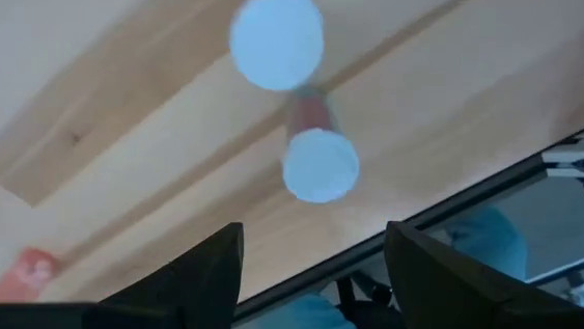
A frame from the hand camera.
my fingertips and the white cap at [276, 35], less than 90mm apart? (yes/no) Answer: yes
